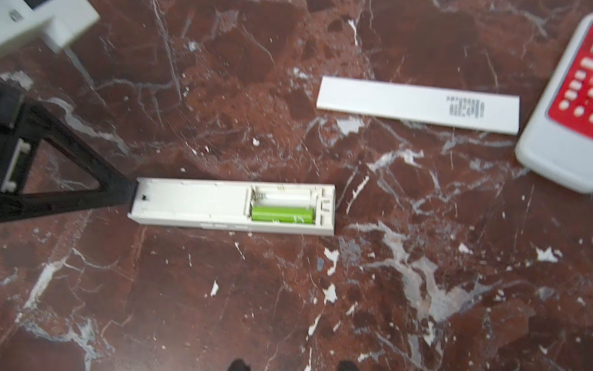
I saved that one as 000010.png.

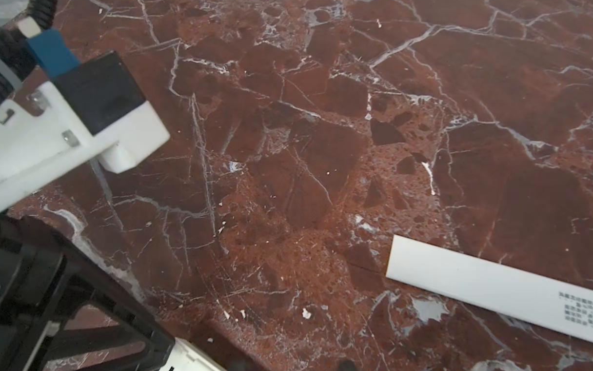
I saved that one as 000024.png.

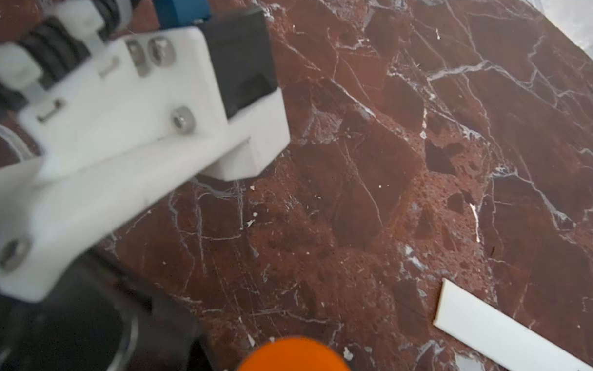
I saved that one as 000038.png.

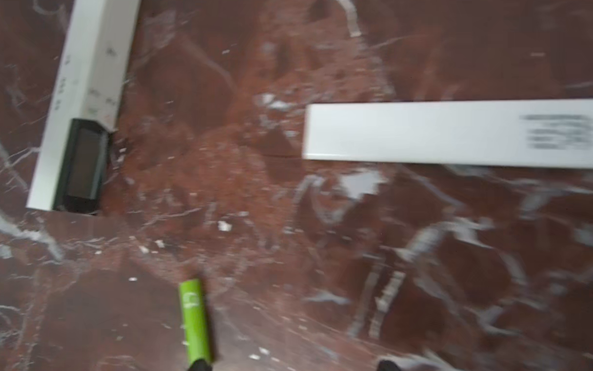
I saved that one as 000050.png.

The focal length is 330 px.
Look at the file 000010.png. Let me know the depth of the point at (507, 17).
11.3 inches.
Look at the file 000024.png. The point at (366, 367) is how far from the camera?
7.9 inches.
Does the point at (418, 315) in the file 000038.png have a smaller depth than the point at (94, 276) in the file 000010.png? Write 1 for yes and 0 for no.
1
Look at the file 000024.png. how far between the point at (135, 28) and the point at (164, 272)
10.8 inches.
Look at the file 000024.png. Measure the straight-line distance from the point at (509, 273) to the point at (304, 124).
7.1 inches.
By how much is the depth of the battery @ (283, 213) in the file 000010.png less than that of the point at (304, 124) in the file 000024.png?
2.3 inches.
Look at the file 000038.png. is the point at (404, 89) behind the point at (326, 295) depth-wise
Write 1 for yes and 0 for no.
1
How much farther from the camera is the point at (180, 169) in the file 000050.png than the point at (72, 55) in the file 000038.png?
5.0 inches.
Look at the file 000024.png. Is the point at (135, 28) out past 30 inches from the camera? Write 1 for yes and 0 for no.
0
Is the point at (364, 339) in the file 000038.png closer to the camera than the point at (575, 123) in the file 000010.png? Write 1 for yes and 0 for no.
1
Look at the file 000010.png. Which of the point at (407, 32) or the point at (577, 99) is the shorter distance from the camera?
The point at (577, 99).
